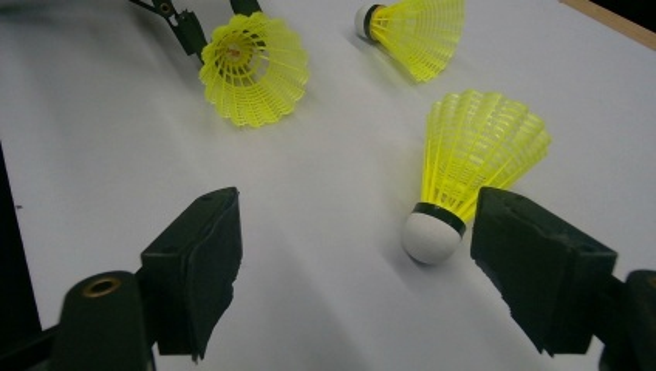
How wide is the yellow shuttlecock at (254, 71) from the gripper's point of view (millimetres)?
63 millimetres
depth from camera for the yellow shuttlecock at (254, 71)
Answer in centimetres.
22.0 centimetres
